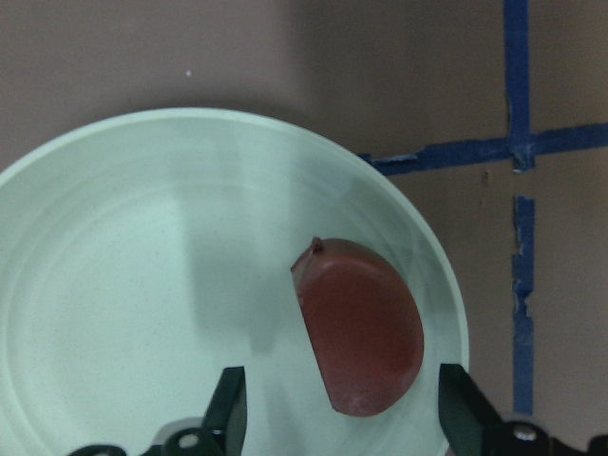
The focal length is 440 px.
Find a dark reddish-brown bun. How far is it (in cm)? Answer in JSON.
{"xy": [361, 328], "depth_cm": 14.8}
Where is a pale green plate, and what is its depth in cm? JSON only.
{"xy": [115, 286], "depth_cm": 17.3}
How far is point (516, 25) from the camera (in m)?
0.167
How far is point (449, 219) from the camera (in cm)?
18.3
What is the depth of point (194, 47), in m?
0.158
